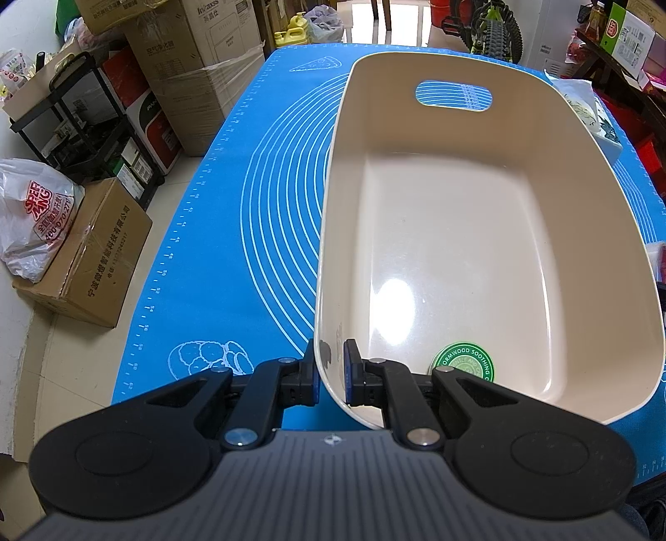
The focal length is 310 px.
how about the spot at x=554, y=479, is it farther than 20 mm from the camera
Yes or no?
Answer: Yes.
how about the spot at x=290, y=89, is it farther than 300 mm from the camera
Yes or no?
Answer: Yes.
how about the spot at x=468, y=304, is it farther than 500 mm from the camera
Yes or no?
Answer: No.
